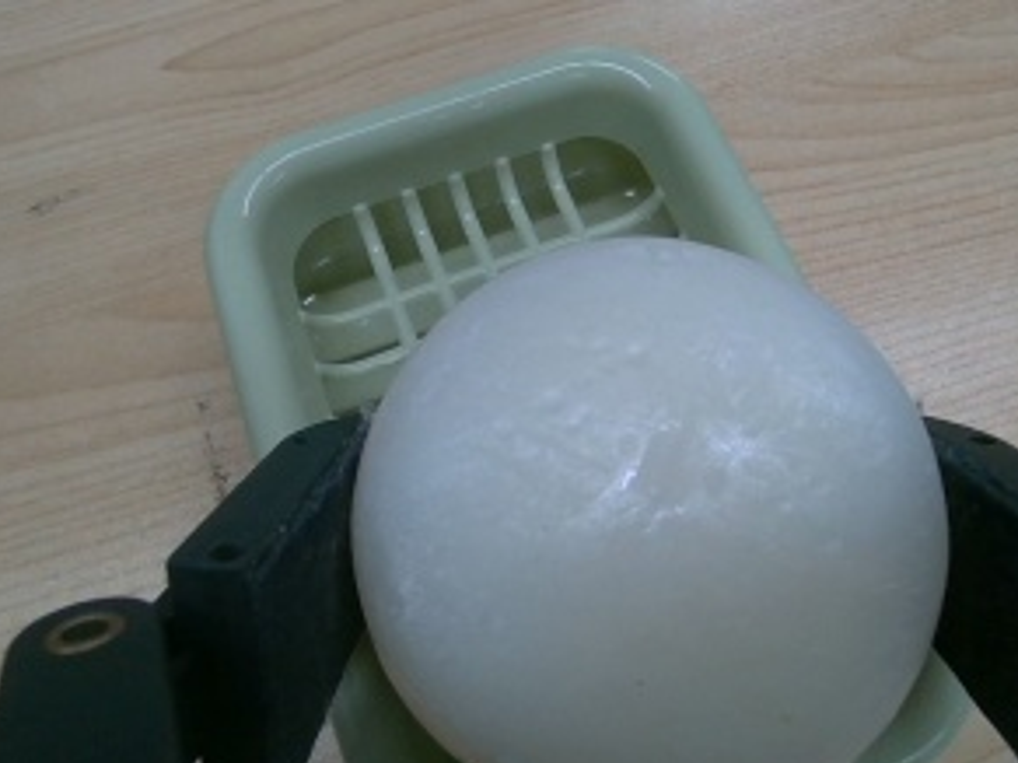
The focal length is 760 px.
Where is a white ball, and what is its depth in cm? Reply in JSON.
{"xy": [648, 509], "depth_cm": 6.8}
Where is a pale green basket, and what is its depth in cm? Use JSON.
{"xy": [561, 152], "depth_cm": 13.6}
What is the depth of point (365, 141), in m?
0.124
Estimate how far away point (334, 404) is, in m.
0.126
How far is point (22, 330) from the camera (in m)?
0.146
